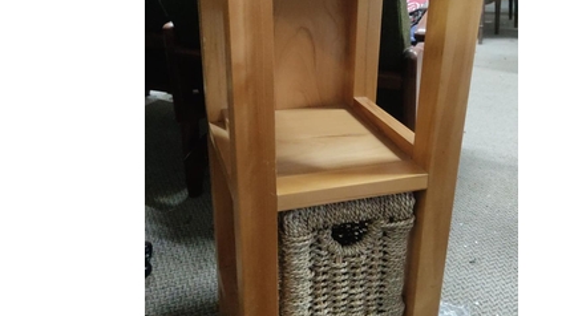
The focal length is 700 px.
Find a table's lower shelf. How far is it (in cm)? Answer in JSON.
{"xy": [332, 159], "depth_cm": 99.8}
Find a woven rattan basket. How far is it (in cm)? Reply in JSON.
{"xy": [342, 272], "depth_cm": 98.0}
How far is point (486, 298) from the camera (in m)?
1.340
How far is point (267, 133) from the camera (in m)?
0.872
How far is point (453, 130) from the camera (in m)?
0.939
